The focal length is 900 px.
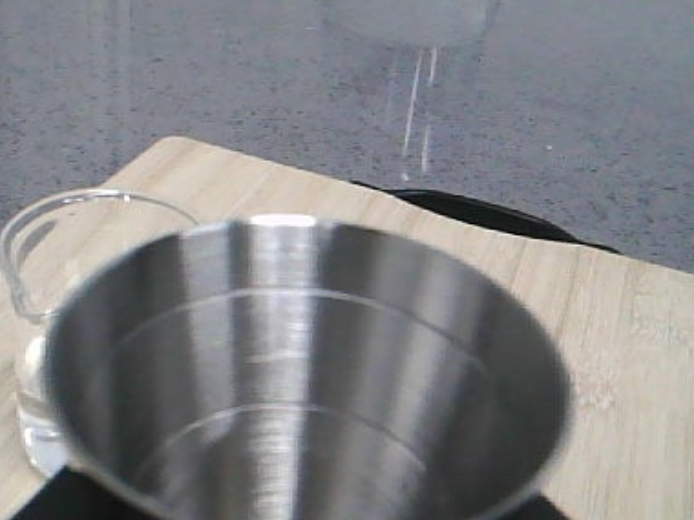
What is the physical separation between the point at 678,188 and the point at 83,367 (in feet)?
1.270

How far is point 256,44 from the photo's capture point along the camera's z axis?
1.763ft

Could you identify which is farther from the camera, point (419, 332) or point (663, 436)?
point (663, 436)

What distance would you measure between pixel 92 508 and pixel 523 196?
0.351 metres

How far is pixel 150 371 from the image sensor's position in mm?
116

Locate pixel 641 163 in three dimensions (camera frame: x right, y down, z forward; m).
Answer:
(0.146, -0.048, 0.457)

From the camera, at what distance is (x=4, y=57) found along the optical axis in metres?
0.479

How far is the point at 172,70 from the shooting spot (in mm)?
490

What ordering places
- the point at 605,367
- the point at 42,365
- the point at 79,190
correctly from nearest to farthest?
the point at 42,365 < the point at 605,367 < the point at 79,190

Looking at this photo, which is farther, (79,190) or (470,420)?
(79,190)

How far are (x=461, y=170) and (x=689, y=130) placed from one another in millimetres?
149

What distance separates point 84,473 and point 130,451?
0.099 ft

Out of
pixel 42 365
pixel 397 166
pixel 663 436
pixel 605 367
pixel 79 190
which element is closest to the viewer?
pixel 42 365

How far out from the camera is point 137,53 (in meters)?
0.504

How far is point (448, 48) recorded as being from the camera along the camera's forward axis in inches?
22.28

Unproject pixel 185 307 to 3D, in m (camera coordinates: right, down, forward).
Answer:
(-0.021, 0.006, 0.118)

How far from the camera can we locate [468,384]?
0.381 feet

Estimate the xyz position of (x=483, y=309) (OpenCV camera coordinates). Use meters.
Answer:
(0.017, 0.006, 0.113)

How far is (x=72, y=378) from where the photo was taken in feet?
0.326

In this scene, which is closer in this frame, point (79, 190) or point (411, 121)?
point (79, 190)

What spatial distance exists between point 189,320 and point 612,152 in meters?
0.382

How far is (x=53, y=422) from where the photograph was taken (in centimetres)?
9.1

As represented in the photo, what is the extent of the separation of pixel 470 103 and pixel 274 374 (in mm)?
391
